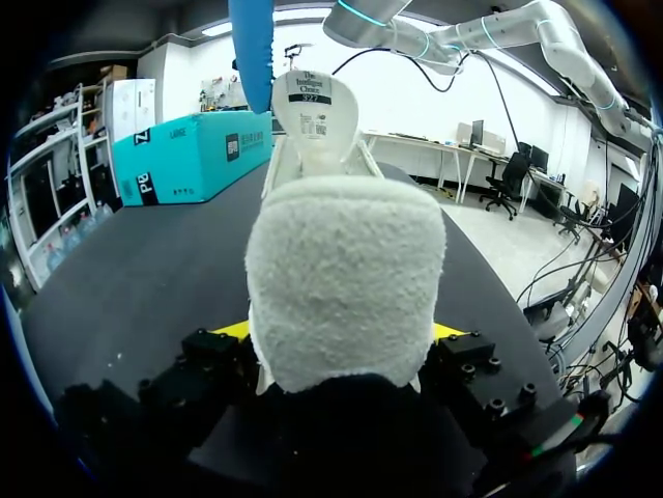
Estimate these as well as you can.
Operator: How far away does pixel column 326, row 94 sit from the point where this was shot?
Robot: 0.128 m
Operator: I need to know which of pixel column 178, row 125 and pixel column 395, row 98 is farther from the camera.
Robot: pixel column 395, row 98
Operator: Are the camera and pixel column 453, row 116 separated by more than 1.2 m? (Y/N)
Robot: Y
